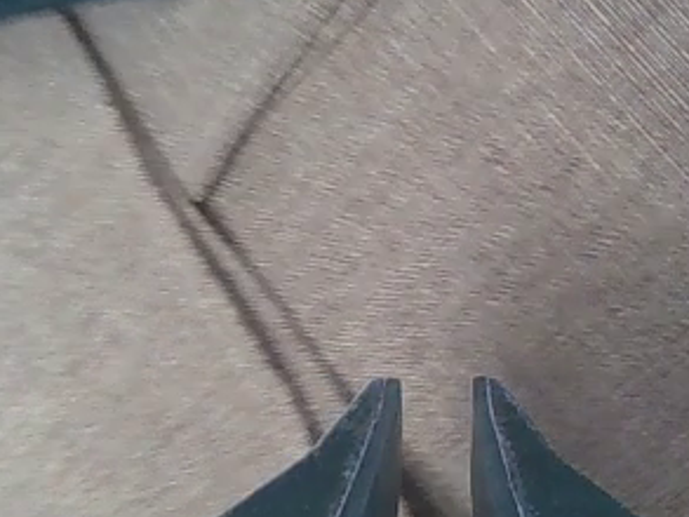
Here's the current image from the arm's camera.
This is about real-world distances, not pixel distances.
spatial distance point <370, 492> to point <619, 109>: 9 centimetres
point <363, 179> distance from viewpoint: 19 centimetres
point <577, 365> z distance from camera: 17 centimetres
